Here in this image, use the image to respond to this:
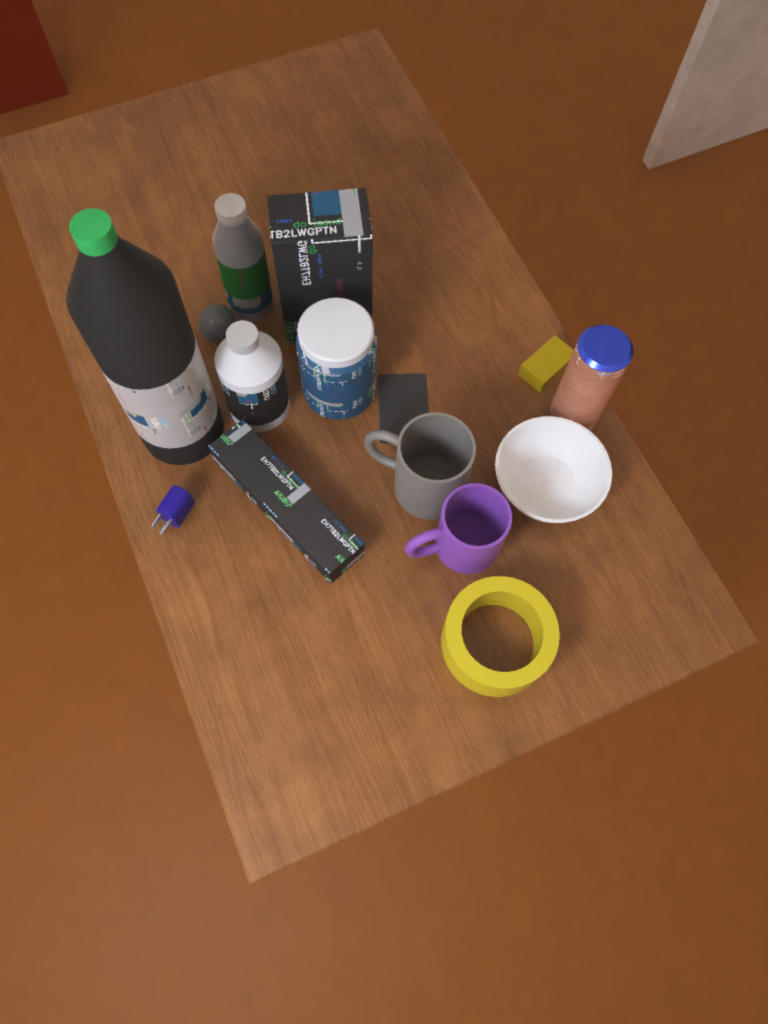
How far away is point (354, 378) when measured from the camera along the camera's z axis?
79.5 centimetres

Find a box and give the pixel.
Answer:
(287, 501)

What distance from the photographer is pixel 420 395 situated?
0.884 m

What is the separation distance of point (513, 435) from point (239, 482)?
0.286 metres

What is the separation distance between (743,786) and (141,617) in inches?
43.68

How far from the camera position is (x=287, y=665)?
771mm

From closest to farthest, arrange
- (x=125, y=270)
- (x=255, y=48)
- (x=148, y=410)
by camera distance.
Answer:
(x=125, y=270)
(x=148, y=410)
(x=255, y=48)

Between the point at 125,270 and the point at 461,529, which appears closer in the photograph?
the point at 125,270

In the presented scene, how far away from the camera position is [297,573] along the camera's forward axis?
2.642 ft

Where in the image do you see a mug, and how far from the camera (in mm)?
(428, 457), 852 mm

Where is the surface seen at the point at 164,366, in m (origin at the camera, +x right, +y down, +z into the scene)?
(-0.188, -0.124, 0.684)

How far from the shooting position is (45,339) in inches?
66.81

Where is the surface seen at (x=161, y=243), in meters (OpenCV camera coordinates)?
(-0.265, -0.320, 0.955)

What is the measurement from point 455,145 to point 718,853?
1611mm

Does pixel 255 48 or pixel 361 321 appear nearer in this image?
pixel 361 321

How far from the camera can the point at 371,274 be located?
2.666 ft

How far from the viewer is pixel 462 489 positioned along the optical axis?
76.2cm

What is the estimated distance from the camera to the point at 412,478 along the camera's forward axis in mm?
753

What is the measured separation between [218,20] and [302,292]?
1655 millimetres
